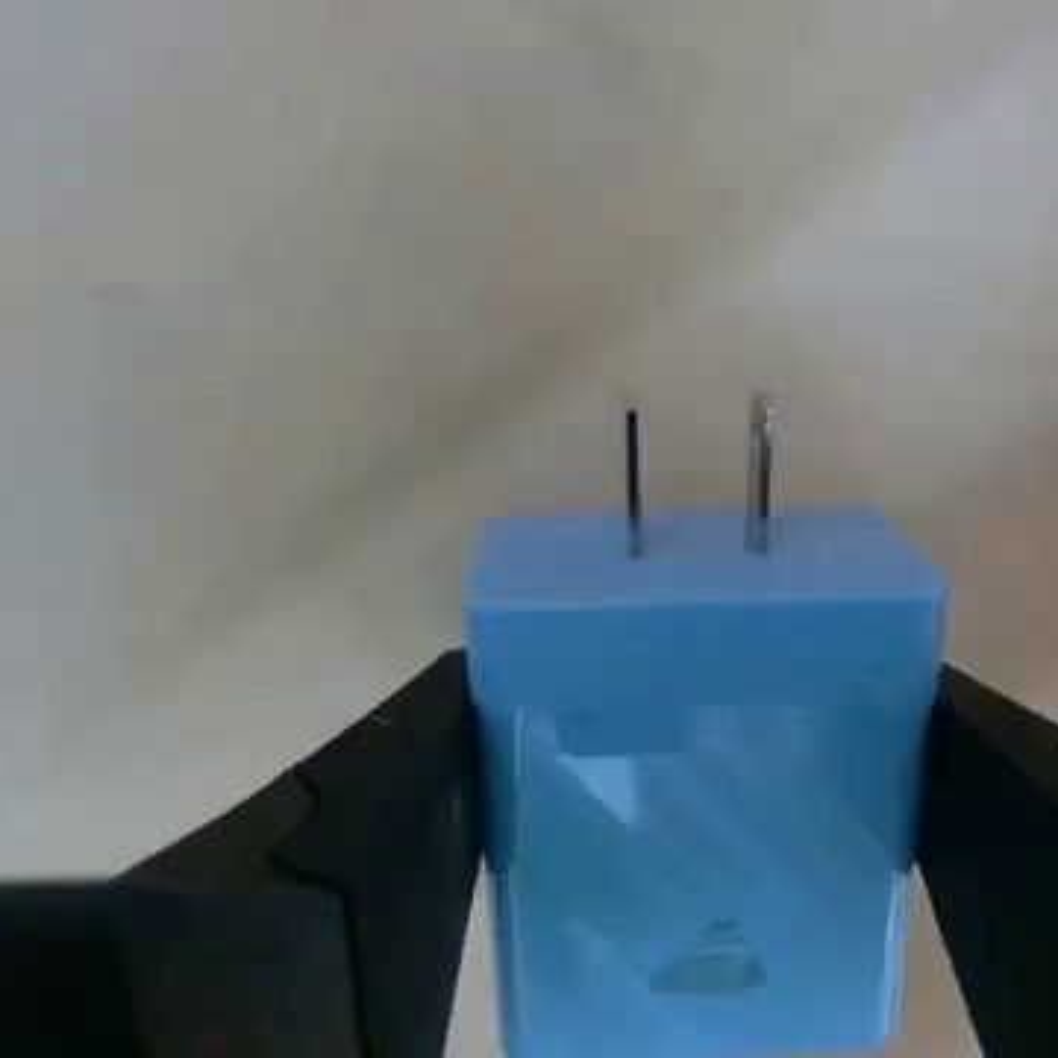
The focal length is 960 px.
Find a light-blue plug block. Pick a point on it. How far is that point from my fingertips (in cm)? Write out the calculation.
Where the fingertips would meet: at (695, 699), depth ≈ 10.9 cm
Light-blue plug block: at (706, 747), depth ≈ 9.0 cm
Forward = object depth - fingertip depth = 9.0 - 10.9 = -1.9 cm
Right of the fingertips ≈ -0.1 cm
Down from the fingertips ≈ 0.1 cm
Total distance = sqrt(forward^2 + right^2 + down^2) = sqrt((-1.9)^2 + (-0.1)^2 + 0.1^2) = 1.9 cm
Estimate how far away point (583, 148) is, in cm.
11.0
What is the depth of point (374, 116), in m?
0.107
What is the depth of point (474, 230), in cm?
11.2
